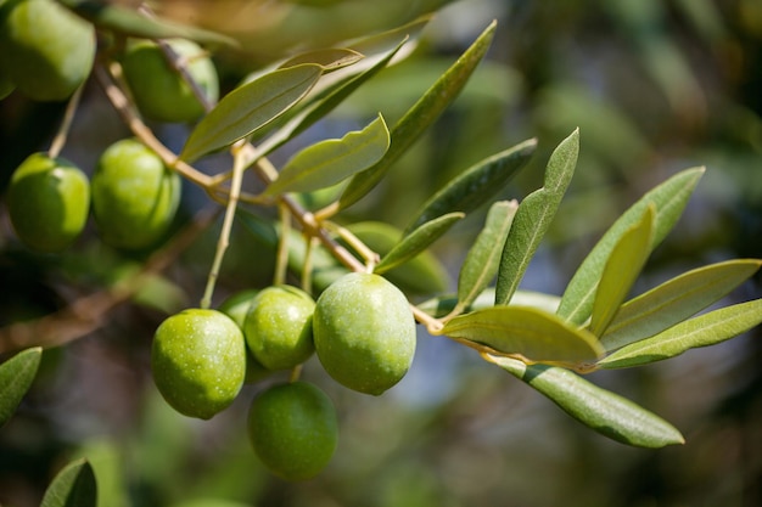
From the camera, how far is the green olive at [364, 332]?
around 8.5in
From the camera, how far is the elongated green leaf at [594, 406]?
around 9.1in
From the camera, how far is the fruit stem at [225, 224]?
around 9.7in
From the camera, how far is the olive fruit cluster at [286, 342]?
around 9.0in
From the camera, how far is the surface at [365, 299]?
around 8.6in
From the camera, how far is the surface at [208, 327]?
around 9.1in
